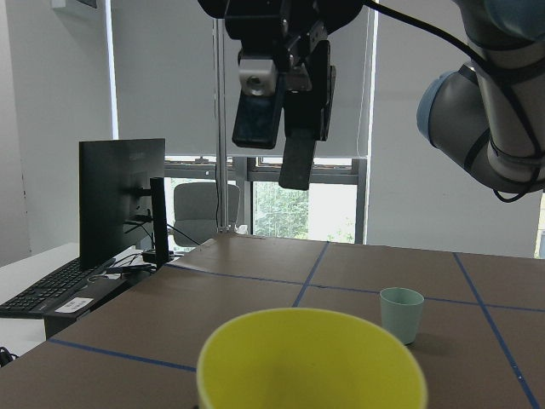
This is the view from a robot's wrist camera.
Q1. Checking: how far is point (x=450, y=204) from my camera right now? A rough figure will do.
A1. 240 centimeters

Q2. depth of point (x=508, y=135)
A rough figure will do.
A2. 39 centimeters

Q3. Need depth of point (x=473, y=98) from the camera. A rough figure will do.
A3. 50 centimeters

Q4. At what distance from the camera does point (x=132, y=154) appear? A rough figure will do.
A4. 116 centimeters

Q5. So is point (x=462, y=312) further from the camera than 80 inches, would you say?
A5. no

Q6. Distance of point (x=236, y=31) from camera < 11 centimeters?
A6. no

